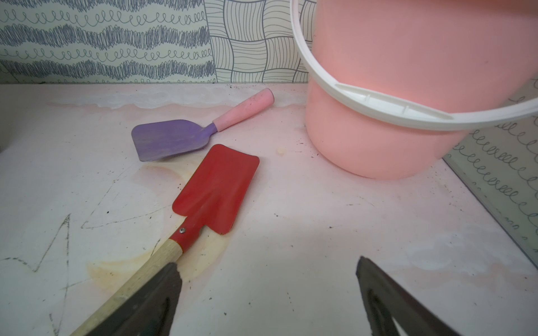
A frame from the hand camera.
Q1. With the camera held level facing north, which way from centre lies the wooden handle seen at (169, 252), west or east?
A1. west

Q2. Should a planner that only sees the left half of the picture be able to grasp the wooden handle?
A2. yes

